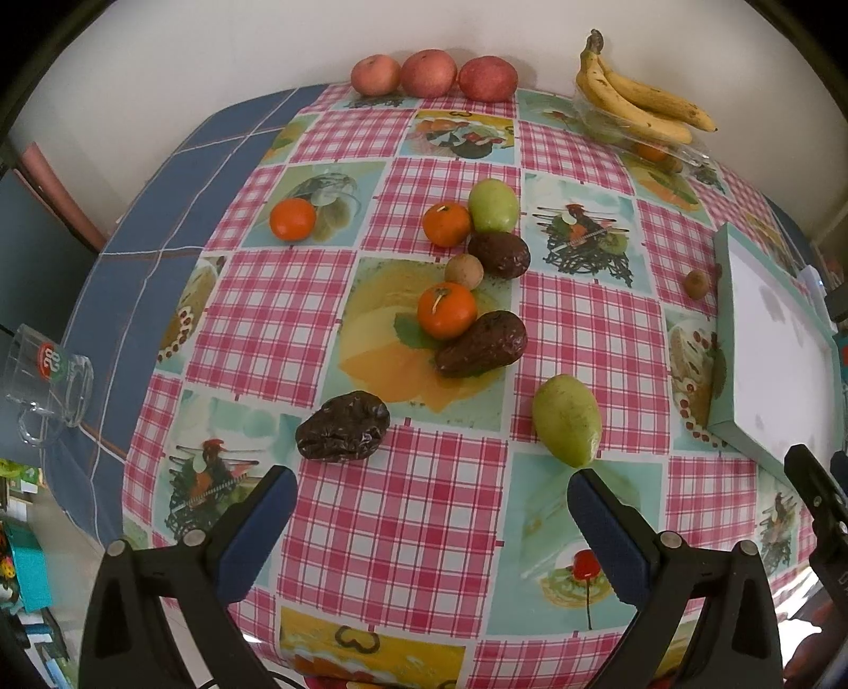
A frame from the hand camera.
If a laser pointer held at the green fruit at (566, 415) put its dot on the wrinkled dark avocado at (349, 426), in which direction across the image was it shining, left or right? left
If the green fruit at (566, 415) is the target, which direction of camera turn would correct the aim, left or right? right
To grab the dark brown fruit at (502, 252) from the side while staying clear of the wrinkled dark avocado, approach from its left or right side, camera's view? right
